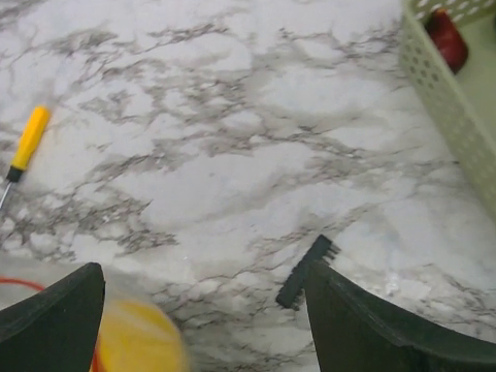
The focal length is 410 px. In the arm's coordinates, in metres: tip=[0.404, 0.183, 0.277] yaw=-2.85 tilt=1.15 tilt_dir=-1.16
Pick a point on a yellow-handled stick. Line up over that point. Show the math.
Yellow-handled stick: at (38, 120)
Where the gripper would land: (278, 305)
Gap right in the picture ~ -0.278 m
Gap up in the picture ~ 0.223 m
Picture right, in the arm's axes = (cos(yaw), sin(yaw)) = (cos(-2.85), sin(-2.85)) = (-0.958, -0.287)
Picture up, in the arm's axes = (-sin(yaw), cos(yaw)) = (0.287, -0.958)
Move = gap right * picture right + gap up * picture up = -0.278 * (-0.958, -0.287) + 0.223 * (0.287, -0.958) = (0.330, -0.134) m
New position = tip + move = (0.404, 0.183) + (0.330, -0.134) = (0.734, 0.049) m
Distance to move = sqrt(0.330**2 + (-0.134)**2) = 0.356 m
Already lined up (within 0.02 m)? 0.356 >= 0.02, so no
